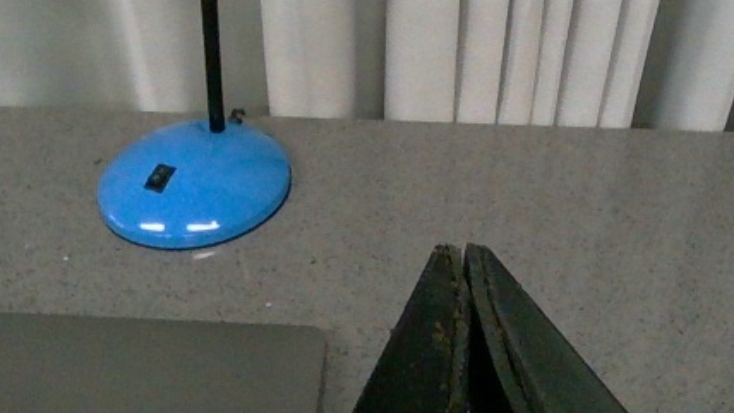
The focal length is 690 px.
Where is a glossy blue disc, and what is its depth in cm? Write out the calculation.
Position in the image: (189, 185)
Opposite edges: (98, 185), (288, 185)
Size in pixels = 288 - 98 = 190 px
Real size ≈ 13.7 cm
Depth = focal length · real size / size in pixels = 690 · 13.7 / 190 = 49.8 cm
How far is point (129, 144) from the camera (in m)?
0.56
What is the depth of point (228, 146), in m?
0.52
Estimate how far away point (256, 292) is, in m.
0.42
